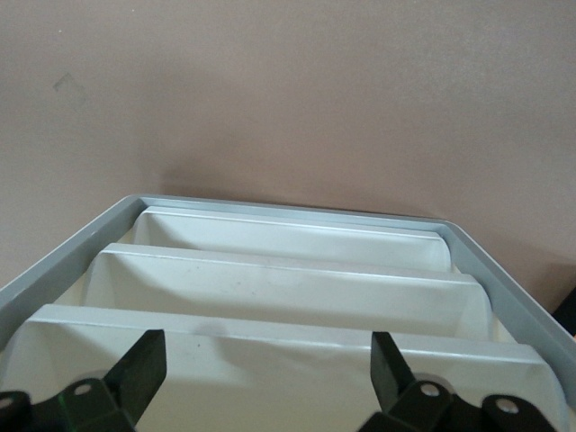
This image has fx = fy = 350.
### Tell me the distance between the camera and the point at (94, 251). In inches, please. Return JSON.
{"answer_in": 9.0}

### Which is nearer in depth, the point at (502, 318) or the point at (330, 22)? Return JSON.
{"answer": "point at (502, 318)"}

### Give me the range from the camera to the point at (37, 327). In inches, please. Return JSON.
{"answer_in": 6.4}

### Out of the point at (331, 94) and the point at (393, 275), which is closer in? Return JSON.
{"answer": "point at (393, 275)"}

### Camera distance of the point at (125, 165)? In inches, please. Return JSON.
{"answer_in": 12.1}

